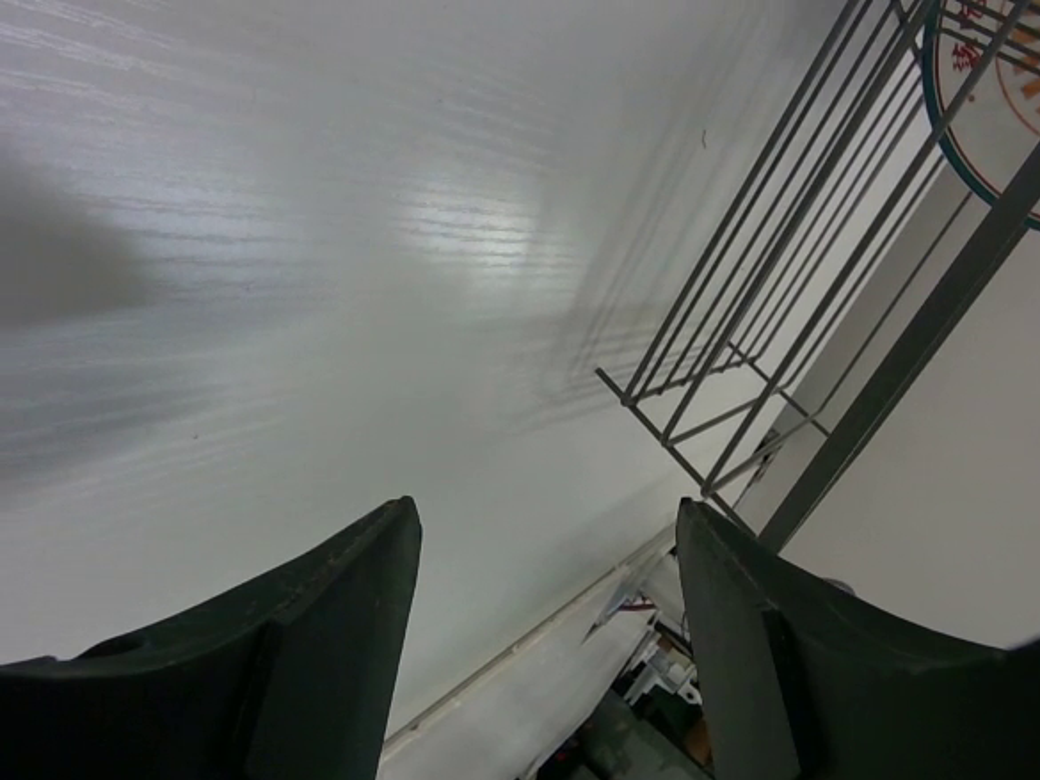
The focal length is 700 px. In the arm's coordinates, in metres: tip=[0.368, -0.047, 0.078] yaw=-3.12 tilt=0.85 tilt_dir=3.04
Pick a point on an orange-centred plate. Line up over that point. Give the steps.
Orange-centred plate: at (1023, 125)
Where the gripper would land: (329, 344)
Error right in the image ≈ 0.338 m
Error up in the image ≈ -0.063 m, ignoring height (the point only appears above the landing spot because of the viewpoint)
Image right, in the arm's axes = (cos(yaw), sin(yaw)) = (cos(-3.12), sin(-3.12)) = (-1.000, -0.022)
Image up, in the arm's axes = (-sin(yaw), cos(yaw)) = (0.022, -1.000)
Move = error right · image right + error up · image up = 0.338 · (-1.000, -0.022) + (-0.063) · (0.022, -1.000) = (-0.339, 0.056) m
Target = tip + move = (0.368, -0.047) + (-0.339, 0.056) = (0.029, 0.009) m
Length of the move = √((-0.339)² + 0.056²) = 0.344 m
Lined up before moving (within 0.02 m)? 0.344 ≥ 0.02, so no
